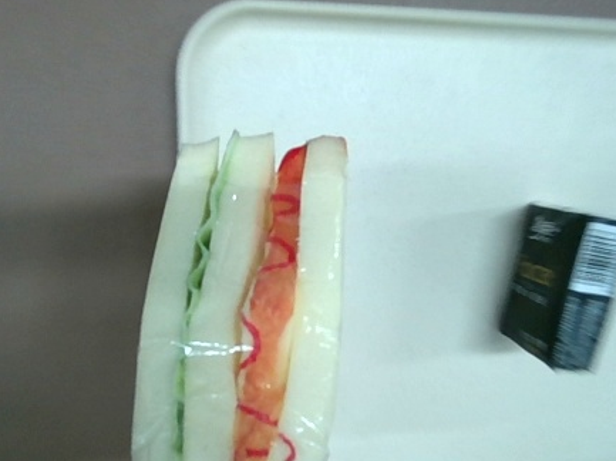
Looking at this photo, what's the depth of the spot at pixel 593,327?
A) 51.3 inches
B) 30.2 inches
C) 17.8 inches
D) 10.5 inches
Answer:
D
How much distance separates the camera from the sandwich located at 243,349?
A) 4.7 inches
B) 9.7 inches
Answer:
A
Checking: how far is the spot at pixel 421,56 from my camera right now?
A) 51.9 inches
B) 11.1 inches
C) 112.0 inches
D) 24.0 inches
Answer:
B
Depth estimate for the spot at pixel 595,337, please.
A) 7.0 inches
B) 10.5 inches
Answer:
B
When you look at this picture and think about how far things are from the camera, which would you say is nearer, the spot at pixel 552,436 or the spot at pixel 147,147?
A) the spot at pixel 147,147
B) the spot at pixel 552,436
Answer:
A
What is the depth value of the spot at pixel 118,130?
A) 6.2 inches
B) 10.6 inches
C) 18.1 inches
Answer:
B
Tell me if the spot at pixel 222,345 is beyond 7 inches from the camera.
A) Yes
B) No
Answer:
B
